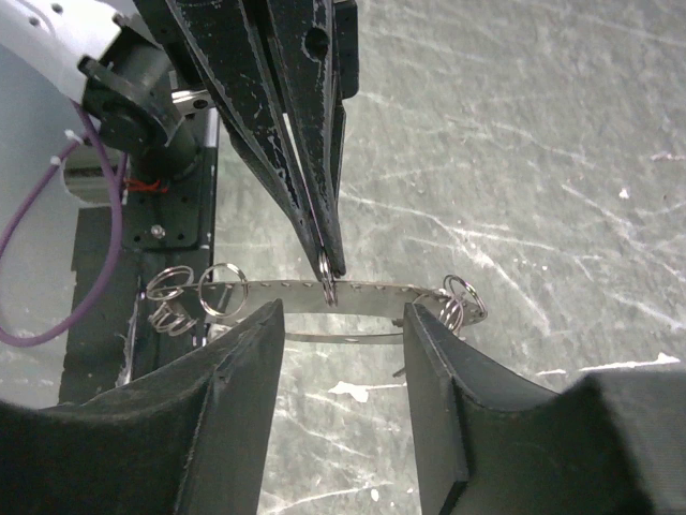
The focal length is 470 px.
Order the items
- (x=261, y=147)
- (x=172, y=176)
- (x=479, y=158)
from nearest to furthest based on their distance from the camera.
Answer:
(x=261, y=147), (x=172, y=176), (x=479, y=158)

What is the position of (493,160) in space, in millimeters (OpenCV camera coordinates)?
(165, -106, 500)

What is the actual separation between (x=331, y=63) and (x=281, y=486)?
33.5 centimetres

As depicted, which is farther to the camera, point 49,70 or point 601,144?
point 601,144

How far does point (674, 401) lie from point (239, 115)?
0.465 ft

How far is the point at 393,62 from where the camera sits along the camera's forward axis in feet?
1.805

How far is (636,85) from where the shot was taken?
0.550 m

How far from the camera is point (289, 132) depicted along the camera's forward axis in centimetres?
16.3

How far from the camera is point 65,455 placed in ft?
0.156

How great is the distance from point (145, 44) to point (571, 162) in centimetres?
43.3

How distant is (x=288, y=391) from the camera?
403mm

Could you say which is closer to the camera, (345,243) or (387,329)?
(387,329)

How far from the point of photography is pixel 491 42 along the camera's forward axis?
22.41 inches

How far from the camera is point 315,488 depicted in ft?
1.226

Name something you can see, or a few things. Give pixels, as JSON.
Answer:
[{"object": "keyring", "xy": [329, 288]}]

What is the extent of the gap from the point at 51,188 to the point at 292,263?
250mm

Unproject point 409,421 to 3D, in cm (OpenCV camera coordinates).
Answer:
(5.7, 13.9, 39.5)

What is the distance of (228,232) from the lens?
18.07 inches
